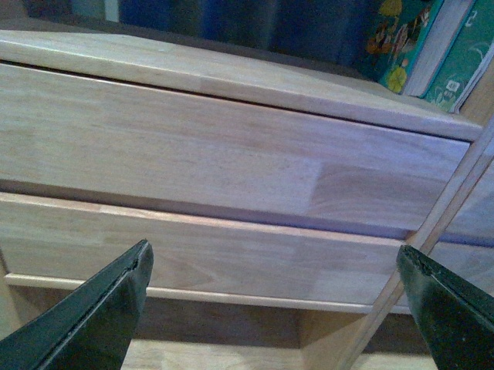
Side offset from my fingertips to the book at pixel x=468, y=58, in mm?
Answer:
252mm right
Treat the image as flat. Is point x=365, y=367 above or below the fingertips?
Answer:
below
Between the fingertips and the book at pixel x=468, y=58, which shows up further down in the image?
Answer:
the fingertips
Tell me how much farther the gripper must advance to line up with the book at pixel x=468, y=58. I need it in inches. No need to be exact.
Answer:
12in
